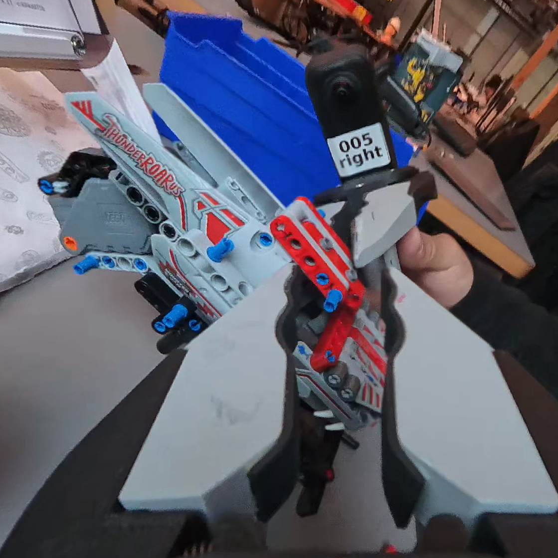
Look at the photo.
<question>How much distance separates the camera from the blue bin at column 237, row 103? No need to be exact. Say it as you would aloud.</question>
<answer>Thirty-nine centimetres</answer>
<question>How far is the Lego model at column 175, row 223 from me, looking through this camera? No need to be exact. Say it as you would aloud.</question>
<answer>Fifteen centimetres</answer>
<question>From where this photo was taken, how far away is the point at column 433, row 445? No need to be exact. Say it as you would aloud.</question>
<answer>Seven centimetres</answer>
<question>Say the depth of the point at column 148, row 346. No need to be exact. Say it as you would aloud.</question>
<answer>Twenty-four centimetres</answer>
